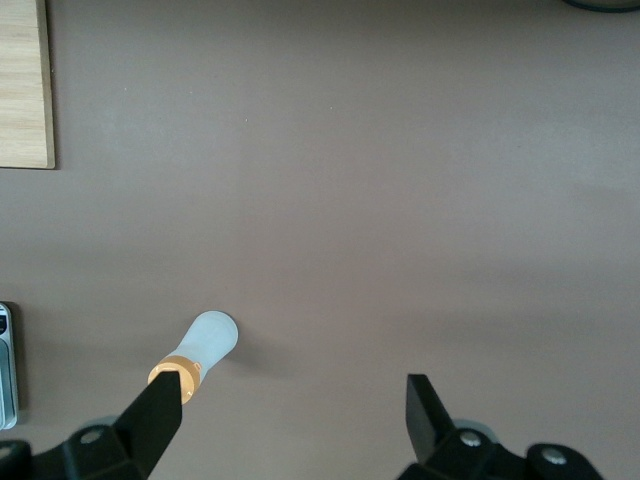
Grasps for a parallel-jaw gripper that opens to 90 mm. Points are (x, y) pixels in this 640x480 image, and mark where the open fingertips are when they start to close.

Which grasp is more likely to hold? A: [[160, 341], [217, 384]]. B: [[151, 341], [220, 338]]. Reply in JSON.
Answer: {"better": "A", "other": "slips"}

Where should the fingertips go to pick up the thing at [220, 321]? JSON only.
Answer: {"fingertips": [[163, 339], [215, 387]]}

